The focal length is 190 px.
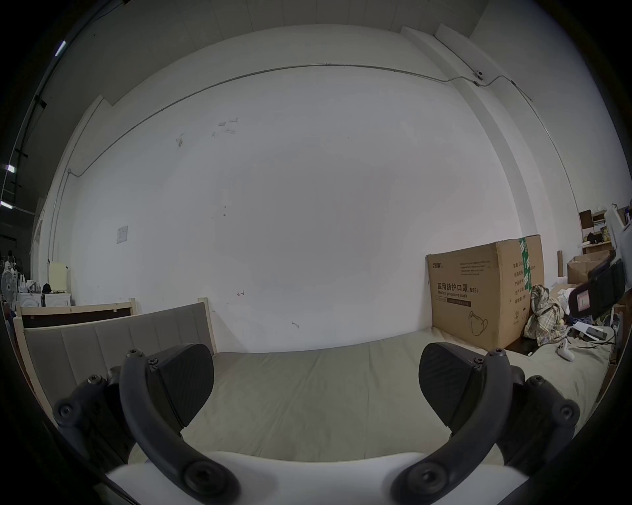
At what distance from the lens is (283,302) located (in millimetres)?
1127

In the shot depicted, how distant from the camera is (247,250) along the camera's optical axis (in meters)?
1.166

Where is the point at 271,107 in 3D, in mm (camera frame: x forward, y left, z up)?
(1301, 406, 1309)

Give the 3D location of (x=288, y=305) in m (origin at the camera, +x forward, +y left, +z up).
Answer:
(1.125, 0.172, -0.326)

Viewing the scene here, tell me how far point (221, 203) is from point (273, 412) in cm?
128.3

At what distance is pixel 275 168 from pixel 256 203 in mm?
285

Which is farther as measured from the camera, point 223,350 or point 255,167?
point 255,167

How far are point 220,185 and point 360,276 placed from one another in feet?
3.943

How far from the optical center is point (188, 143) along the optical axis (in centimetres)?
128.0

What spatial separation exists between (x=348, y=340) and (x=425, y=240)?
85.4 cm

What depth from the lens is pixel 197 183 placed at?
1.229m

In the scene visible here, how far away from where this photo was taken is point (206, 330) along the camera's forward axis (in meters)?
1.011

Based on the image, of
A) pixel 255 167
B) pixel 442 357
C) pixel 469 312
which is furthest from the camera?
pixel 255 167

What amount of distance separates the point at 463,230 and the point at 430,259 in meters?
0.436

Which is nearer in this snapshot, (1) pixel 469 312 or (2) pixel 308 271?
(1) pixel 469 312

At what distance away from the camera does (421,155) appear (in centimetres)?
122.4

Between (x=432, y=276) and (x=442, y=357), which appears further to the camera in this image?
(x=432, y=276)

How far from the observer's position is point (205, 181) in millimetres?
1228

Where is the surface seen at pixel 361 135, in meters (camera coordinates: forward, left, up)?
(1.248, -0.356, 0.923)

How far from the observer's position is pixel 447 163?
1215 mm

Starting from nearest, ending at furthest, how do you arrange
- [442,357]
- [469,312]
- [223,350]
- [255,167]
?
[442,357] < [469,312] < [223,350] < [255,167]

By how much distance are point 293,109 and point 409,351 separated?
1.942m

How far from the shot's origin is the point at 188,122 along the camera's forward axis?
1.317 metres
